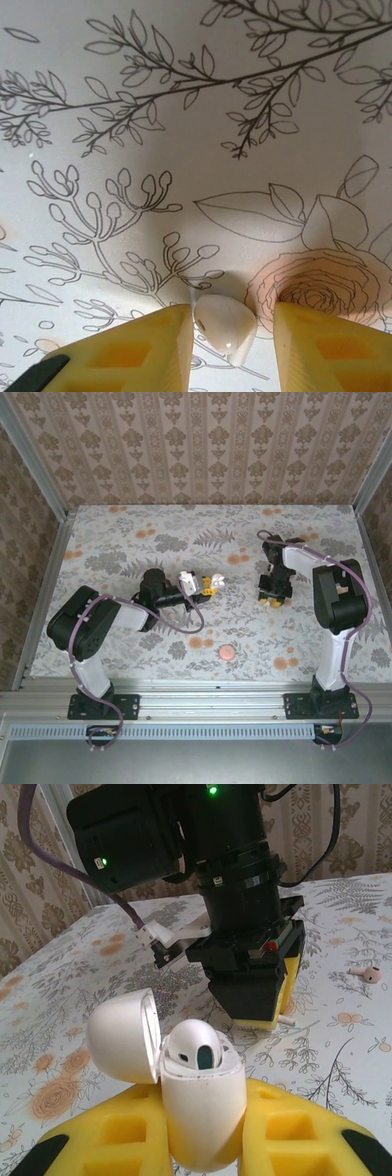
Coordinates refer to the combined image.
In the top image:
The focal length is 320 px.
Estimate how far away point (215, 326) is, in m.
0.088
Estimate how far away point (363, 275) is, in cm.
8.2
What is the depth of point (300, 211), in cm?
7.3
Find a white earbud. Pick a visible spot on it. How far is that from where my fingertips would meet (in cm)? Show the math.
Where the fingertips would meet: pixel (233, 317), depth: about 9.3 cm
White earbud: pixel (225, 326), depth: about 8.7 cm
Ahead = object depth - fingertip depth = 8.7 - 9.3 = -0.6 cm
Right of the fingertips: about -0.2 cm
Down from the fingertips: about 0.0 cm
Distance = sqrt(ahead^2 + right^2 + down^2) = sqrt((-0.6)^2 + (-0.2)^2 + 0.0^2) = 0.6 cm
